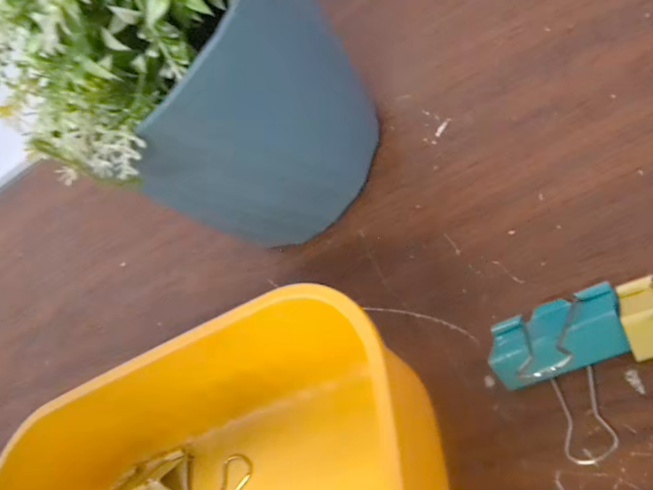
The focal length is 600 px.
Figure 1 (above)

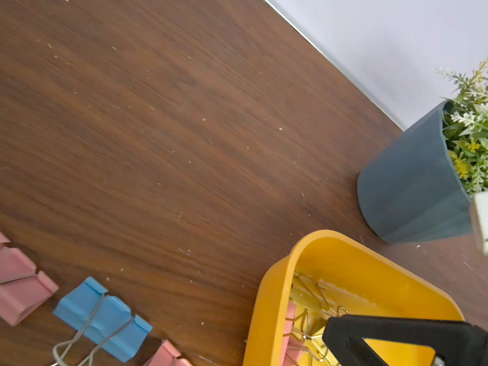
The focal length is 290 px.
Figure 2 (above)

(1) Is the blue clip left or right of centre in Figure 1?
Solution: Right
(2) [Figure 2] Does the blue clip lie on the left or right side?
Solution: Left
